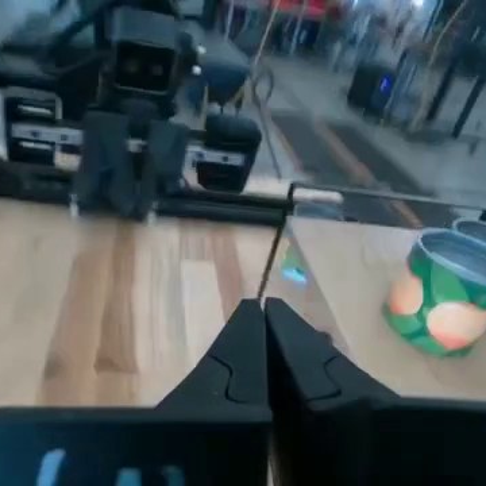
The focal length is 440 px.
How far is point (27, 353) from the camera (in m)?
0.402
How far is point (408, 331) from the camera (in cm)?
28.2
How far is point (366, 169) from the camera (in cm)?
329.4
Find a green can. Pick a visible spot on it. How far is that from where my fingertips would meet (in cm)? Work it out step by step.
Where the fingertips would meet: at (255, 321), depth ≈ 10.9 cm
Green can: at (456, 284), depth ≈ 25.4 cm
Ahead = object depth - fingertip depth = 25.4 - 10.9 = 14.5 cm
Right of the fingertips ≈ 13.2 cm
Down from the fingertips ≈ 0.3 cm
Straight-line distance = sqrt(ahead^2 + right^2 + down^2) = sqrt(14.5^2 + 13.2^2 + 0.3^2) = 19.6 cm
